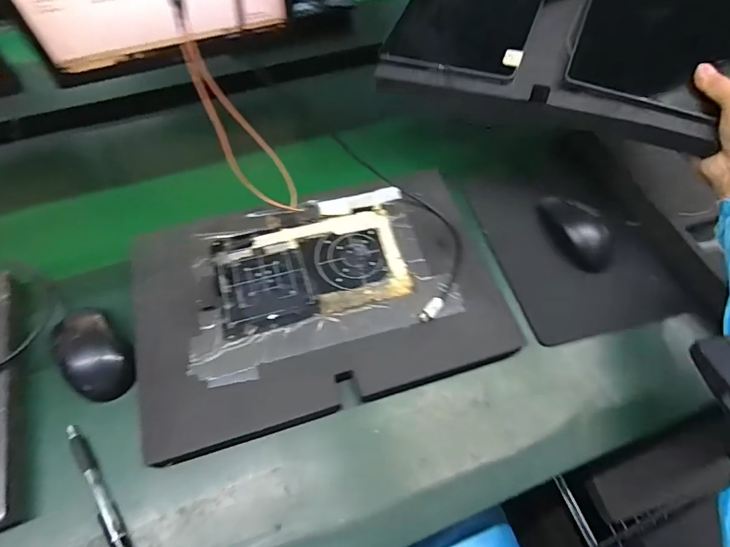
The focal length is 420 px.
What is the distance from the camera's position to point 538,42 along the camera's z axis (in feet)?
1.619

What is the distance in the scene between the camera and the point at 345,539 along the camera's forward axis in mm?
370

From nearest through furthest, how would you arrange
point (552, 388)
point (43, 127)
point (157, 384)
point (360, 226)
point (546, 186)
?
1. point (157, 384)
2. point (552, 388)
3. point (360, 226)
4. point (546, 186)
5. point (43, 127)

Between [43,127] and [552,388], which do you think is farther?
[43,127]

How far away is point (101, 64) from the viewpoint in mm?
611

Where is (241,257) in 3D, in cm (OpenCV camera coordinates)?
(-14.2, -1.8, 48.5)

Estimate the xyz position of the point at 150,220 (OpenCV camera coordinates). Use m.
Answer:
(-0.329, -0.081, 0.645)

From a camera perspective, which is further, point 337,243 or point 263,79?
point 263,79

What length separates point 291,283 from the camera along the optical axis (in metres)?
0.471

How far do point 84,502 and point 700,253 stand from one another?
69.4 cm

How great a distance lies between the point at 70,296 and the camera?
49.4cm

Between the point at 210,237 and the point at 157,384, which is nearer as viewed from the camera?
the point at 157,384

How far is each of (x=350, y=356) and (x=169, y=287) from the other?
0.691 feet

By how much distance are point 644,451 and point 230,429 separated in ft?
1.640

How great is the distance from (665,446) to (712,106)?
1.280ft

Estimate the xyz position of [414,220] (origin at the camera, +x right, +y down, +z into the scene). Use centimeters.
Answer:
(6.0, -6.5, 51.4)

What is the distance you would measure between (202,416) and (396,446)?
7.43 inches

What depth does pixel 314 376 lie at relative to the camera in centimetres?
42.3

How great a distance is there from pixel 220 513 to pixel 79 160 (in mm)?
648

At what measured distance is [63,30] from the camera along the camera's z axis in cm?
55.4

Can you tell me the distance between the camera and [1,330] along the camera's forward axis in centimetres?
44.1

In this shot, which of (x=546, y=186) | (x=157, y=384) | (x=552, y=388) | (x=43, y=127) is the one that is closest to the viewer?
(x=157, y=384)

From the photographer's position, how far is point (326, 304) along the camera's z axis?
0.460m
